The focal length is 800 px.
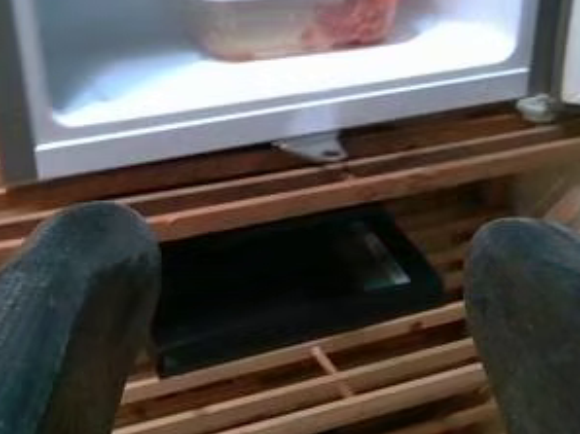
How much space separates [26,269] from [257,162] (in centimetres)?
45.5

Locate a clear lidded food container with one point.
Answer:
[294, 4]

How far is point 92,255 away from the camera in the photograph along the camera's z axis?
0.260 feet

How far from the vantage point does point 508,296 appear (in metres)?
0.09

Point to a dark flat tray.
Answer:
(287,281)

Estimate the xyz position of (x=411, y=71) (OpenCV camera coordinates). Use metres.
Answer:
(0.086, -0.104, 0.560)

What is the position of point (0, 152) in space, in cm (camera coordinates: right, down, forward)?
(-17.4, -3.8, 46.2)

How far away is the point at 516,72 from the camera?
572mm

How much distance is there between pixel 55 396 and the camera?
0.06 m

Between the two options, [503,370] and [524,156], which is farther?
[524,156]

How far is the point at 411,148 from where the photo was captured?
539 millimetres

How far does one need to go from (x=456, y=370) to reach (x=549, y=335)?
566 mm

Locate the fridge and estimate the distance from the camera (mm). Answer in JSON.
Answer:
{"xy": [259, 72], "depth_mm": 562}

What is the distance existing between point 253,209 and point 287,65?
0.498ft

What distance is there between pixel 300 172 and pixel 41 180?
16.3cm

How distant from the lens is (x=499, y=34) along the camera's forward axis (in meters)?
0.59

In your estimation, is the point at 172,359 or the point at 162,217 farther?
the point at 172,359

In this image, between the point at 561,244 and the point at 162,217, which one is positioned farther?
the point at 162,217

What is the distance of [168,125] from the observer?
501 mm

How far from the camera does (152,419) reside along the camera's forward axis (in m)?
0.58
